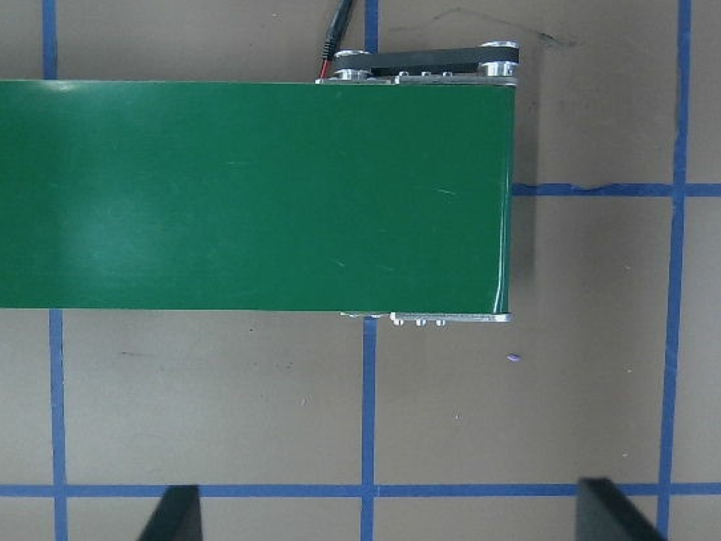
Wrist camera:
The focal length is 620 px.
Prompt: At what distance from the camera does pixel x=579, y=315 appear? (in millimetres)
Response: Approximately 489 mm

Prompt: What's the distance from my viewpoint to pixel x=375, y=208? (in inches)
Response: Approximately 16.0 in

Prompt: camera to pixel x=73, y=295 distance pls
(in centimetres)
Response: Approximately 40.0 cm

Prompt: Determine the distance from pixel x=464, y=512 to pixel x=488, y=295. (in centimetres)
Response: Approximately 20.0 cm

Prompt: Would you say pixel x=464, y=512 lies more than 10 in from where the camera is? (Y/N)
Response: Y

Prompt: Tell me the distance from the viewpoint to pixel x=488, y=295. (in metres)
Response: Approximately 0.412 m

